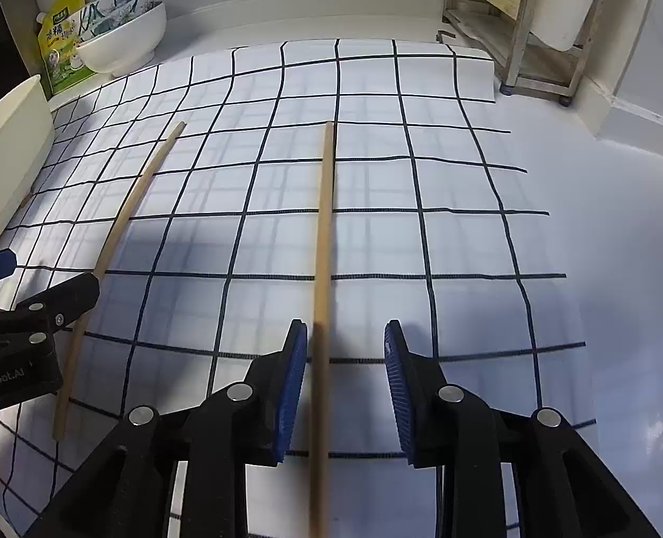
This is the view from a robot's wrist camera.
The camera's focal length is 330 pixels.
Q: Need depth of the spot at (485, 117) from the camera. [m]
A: Depth: 0.203 m.
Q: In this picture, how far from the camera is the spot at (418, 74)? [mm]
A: 215 mm, roughly.
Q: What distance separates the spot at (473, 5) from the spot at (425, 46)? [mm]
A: They're about 236 mm apart.
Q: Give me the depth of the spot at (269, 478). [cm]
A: Around 10.6 cm.
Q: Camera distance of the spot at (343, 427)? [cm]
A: I'd estimate 11.5 cm.
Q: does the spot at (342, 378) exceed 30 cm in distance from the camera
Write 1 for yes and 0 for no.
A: 0
